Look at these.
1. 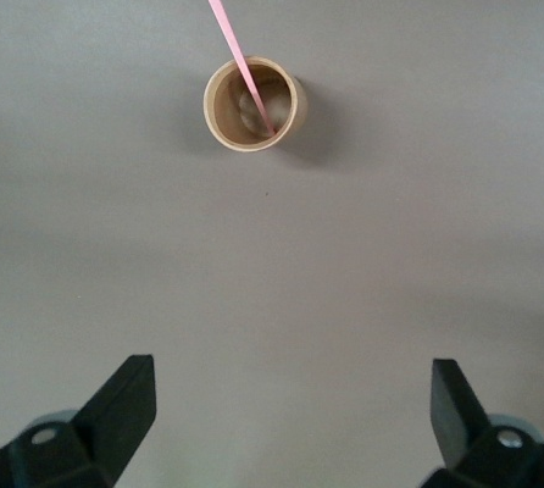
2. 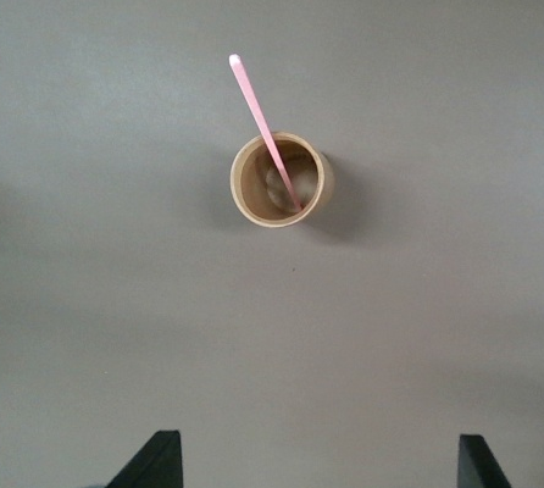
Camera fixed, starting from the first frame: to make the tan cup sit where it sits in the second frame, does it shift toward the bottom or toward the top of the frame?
Toward the bottom
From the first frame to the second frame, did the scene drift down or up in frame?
Down
